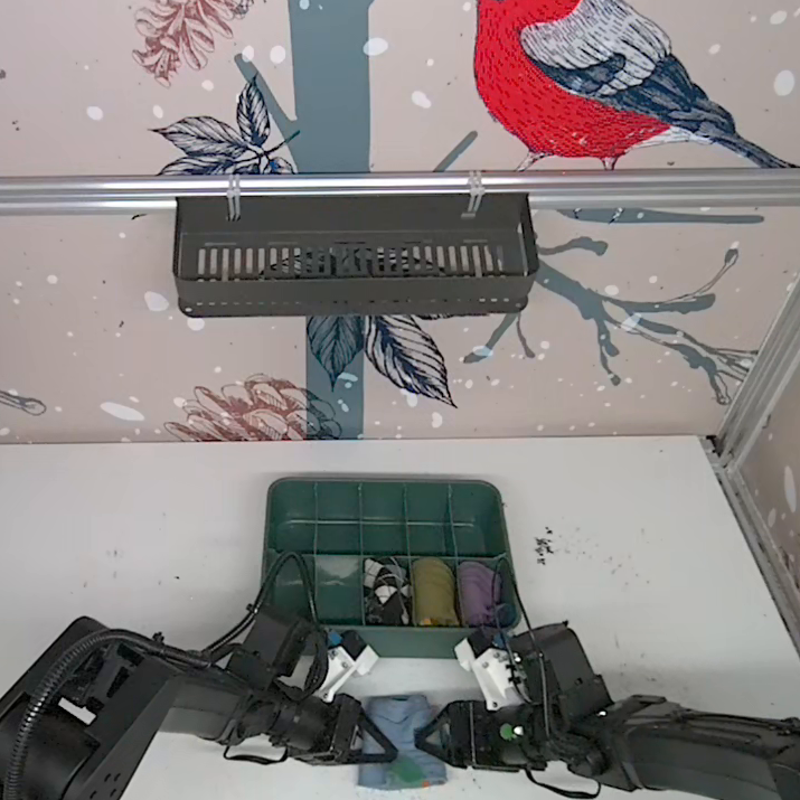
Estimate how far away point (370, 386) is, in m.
1.193
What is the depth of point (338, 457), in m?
1.247
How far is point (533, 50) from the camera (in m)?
0.864
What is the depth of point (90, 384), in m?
1.191
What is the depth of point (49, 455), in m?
1.233
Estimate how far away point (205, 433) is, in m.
1.251
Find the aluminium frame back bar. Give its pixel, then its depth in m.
(799, 191), 0.936 m
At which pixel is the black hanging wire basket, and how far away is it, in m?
(279, 254), 1.075 m
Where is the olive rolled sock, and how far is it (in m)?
(434, 593), 0.986 m
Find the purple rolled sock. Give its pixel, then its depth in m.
(479, 584), 0.987 m
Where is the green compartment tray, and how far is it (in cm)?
(460, 520), 112.9 cm
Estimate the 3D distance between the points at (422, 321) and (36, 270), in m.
0.515
